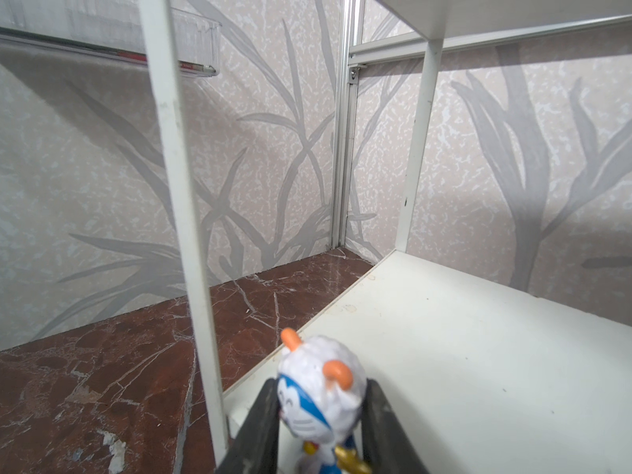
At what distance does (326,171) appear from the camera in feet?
2.111

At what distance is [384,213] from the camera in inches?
23.27

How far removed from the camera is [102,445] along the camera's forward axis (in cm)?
25.0

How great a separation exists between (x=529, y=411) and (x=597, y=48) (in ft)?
1.306

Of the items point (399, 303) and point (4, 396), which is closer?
point (399, 303)

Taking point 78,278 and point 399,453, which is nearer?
point 399,453

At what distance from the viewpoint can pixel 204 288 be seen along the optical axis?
0.281 feet

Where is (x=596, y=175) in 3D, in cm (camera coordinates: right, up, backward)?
(33.9, 6.9, -32.1)

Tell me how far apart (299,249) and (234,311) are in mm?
266

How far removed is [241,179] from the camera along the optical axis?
1.743 ft

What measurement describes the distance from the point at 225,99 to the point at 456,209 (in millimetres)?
442

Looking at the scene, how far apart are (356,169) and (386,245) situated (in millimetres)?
181

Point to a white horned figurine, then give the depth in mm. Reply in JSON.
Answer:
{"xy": [319, 390], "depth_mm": 76}

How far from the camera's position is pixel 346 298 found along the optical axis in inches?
7.41

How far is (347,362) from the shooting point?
0.270 ft

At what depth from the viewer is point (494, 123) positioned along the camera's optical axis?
39.4cm

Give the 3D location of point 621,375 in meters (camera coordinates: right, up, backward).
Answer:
(0.158, -0.067, -0.136)
